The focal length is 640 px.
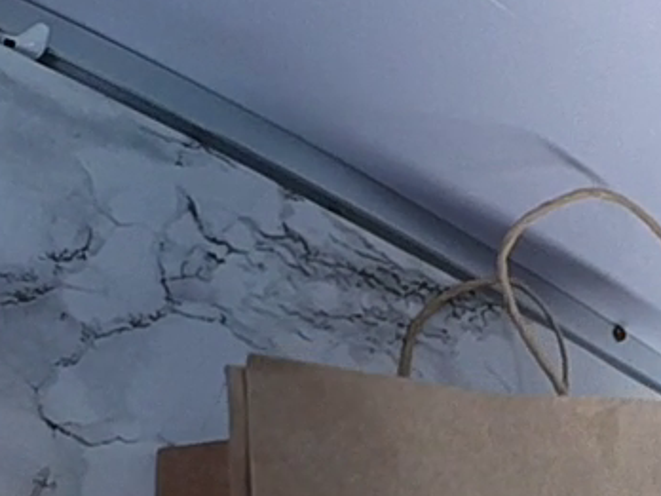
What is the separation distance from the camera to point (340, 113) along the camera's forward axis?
27.6cm

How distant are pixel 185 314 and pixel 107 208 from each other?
0.049 metres

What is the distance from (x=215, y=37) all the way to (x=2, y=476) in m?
0.189

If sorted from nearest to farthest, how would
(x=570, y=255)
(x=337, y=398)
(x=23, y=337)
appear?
(x=337, y=398), (x=23, y=337), (x=570, y=255)

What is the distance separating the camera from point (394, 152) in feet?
0.946

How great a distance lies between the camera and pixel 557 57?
221 mm

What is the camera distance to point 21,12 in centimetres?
25.6

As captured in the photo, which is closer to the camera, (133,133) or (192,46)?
(133,133)

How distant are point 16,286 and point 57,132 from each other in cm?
6.5

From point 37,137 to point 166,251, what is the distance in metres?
0.068

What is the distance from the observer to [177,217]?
23.8 cm

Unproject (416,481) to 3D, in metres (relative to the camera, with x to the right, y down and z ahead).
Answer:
(0.018, 0.047, 0.123)

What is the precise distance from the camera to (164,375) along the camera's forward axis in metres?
0.211

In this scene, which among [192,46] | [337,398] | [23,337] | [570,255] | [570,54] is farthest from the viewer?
[570,255]

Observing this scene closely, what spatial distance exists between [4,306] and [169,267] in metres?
0.062

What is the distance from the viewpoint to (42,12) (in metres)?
0.260

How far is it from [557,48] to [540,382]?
15.3 cm

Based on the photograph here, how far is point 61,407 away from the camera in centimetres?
19.1

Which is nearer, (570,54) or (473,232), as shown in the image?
(570,54)

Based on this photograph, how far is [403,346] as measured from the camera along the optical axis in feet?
0.844

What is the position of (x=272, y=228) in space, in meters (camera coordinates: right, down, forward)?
(-0.023, -0.008, 0.254)

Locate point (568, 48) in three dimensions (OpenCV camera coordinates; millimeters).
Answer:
(87, -73, 216)
